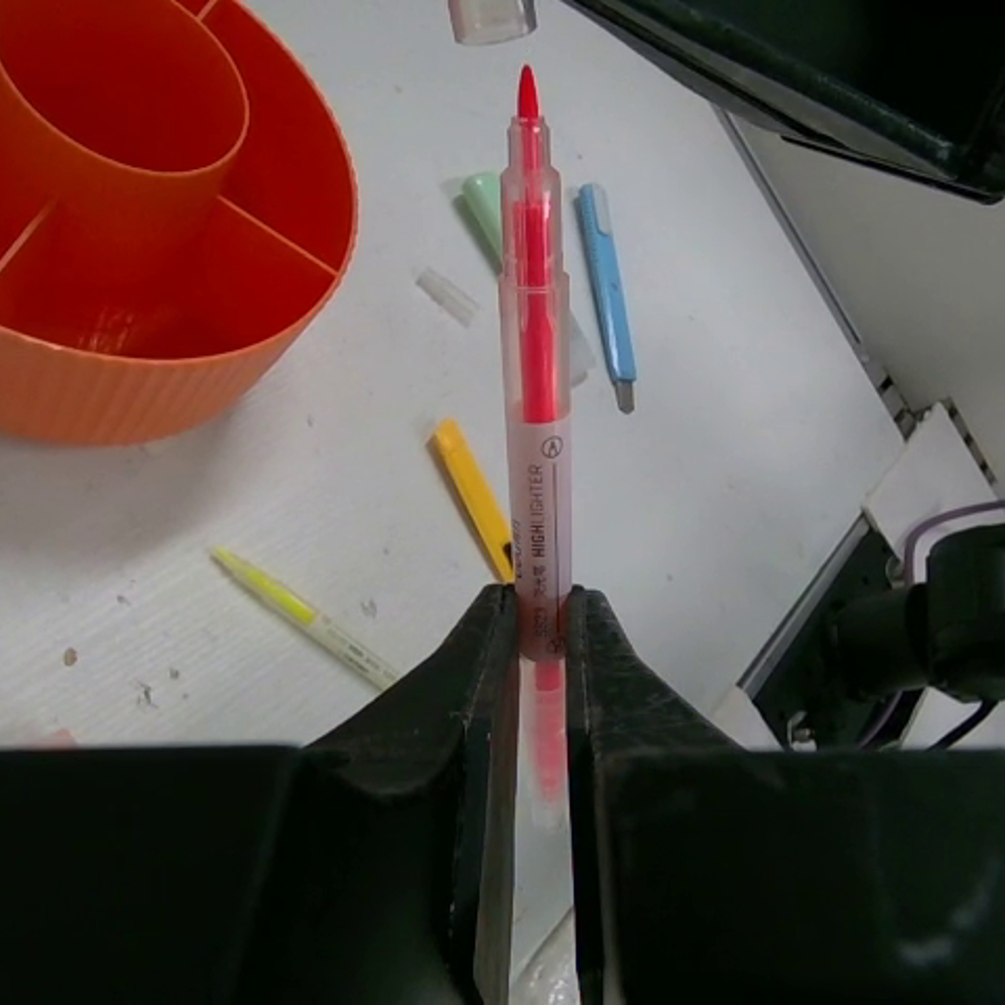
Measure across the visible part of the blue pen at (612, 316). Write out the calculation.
Real span ≈ 14.1 cm
Endpoints: (589, 184), (630, 411)
Apparent span = √((630 − 589)² + (411 − 184)²) = 231 px
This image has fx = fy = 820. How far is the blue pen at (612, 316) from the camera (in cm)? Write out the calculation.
Depth = focal length × real span ÷ apparent span = 820 × 14.1 ÷ 231 = 50.1 cm
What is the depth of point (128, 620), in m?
0.285
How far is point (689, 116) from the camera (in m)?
0.609
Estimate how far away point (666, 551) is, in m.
0.462
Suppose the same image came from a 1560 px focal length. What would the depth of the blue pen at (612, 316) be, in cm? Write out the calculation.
Depth = focal length × real span ÷ apparent span = 1560 × 14.1 ÷ 231 = 95.2 cm
